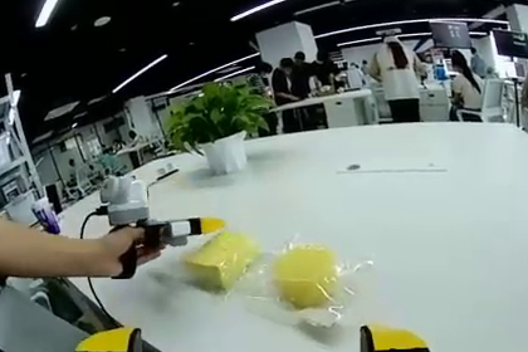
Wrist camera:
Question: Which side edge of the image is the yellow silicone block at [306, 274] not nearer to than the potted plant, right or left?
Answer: Left

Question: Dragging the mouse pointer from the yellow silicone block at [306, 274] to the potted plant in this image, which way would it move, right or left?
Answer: Left

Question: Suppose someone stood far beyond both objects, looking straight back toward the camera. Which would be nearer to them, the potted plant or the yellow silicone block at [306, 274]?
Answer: The potted plant

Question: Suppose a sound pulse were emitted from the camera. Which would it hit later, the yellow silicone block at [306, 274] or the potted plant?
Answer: The potted plant

